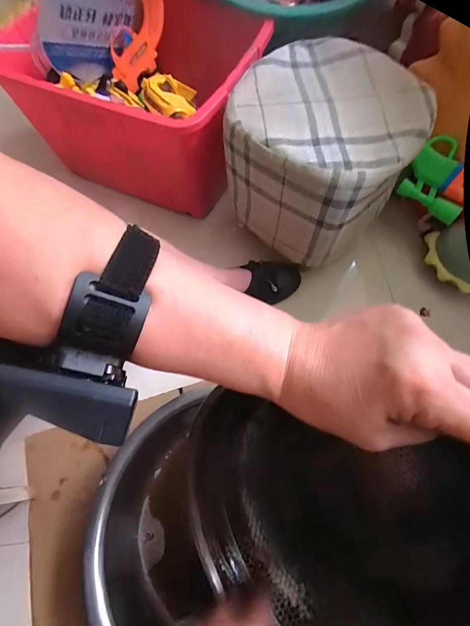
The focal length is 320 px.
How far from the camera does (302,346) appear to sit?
18.7cm

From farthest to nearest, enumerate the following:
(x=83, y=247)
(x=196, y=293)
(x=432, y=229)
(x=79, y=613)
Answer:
1. (x=432, y=229)
2. (x=79, y=613)
3. (x=196, y=293)
4. (x=83, y=247)

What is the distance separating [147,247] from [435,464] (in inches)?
17.92

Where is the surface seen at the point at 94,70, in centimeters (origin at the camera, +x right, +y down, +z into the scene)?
(-28.1, -48.6, 64.2)

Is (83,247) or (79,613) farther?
(79,613)

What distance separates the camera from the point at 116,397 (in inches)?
6.68

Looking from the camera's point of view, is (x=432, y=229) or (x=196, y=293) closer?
(x=196, y=293)

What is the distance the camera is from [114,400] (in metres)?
0.169

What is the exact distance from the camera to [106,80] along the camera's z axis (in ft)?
2.000

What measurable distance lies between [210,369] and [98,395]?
60mm

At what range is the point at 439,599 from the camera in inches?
12.02

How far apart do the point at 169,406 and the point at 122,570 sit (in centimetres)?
24.6

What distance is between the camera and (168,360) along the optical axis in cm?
17.8

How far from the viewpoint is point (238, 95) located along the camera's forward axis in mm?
463

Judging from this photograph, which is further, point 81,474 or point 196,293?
point 81,474

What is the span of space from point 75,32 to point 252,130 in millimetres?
452

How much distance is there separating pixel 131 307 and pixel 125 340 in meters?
0.017

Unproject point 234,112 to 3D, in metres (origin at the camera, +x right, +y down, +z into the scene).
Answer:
(0.000, -0.283, 0.452)

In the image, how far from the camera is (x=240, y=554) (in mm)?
359

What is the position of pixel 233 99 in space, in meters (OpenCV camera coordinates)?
(-0.002, -0.303, 0.456)

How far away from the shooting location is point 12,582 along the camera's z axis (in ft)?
1.588

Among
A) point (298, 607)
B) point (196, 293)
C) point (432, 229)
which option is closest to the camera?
point (196, 293)

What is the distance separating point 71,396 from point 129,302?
0.187 ft
